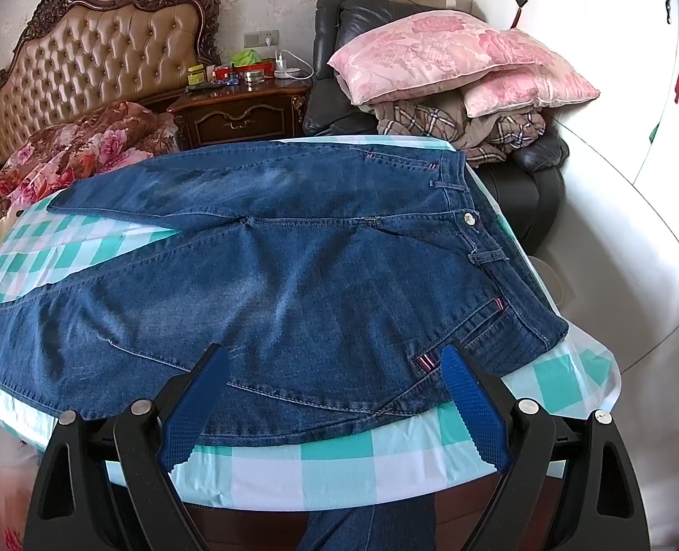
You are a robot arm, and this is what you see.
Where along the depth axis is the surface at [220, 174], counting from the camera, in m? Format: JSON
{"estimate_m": 0.445}

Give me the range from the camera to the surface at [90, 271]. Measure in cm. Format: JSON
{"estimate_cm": 30.7}

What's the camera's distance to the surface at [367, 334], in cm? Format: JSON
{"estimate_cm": 25.7}

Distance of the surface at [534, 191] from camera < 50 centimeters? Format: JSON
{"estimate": false}

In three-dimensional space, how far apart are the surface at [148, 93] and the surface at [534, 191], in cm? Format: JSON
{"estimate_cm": 176.8}

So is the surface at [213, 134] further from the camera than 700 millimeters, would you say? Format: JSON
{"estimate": true}

